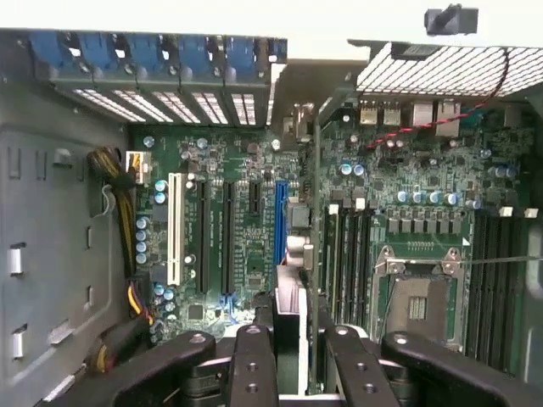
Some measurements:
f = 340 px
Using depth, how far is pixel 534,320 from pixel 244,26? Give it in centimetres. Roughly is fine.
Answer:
around 31 centimetres
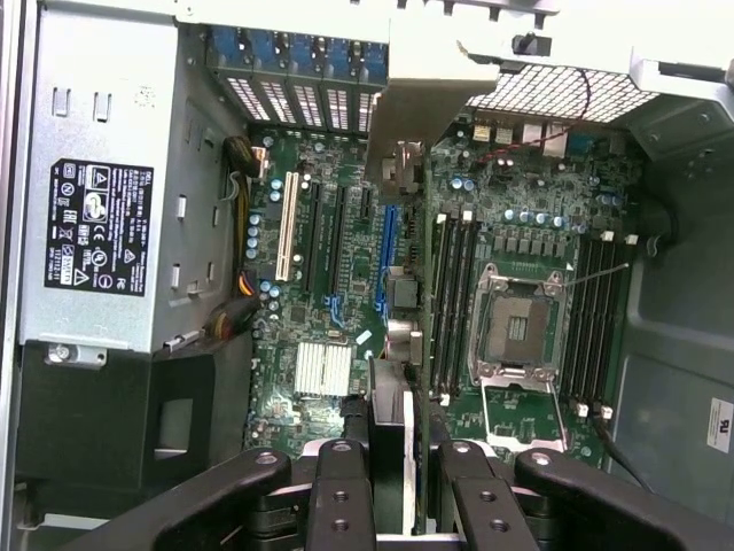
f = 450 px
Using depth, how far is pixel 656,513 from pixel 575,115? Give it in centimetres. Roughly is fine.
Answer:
around 31 centimetres
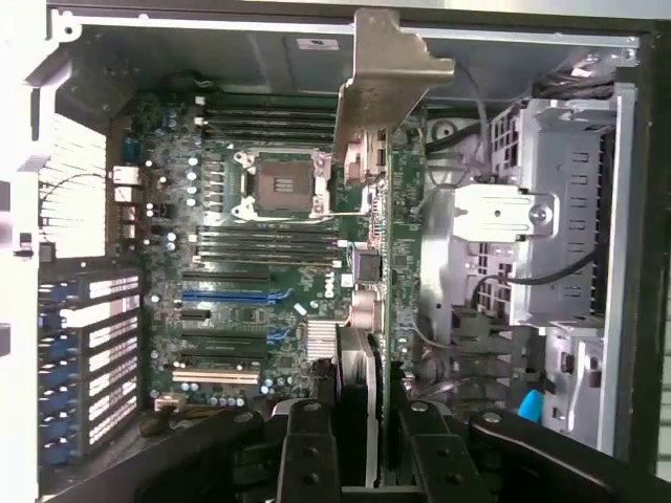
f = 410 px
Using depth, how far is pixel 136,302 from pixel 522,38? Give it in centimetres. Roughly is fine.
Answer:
around 41 centimetres
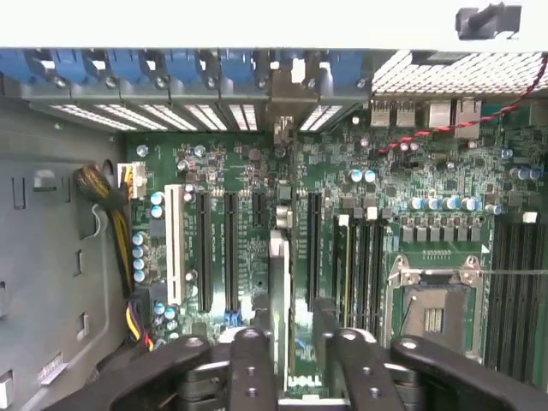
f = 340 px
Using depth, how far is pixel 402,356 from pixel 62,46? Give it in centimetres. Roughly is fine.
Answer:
around 13 centimetres
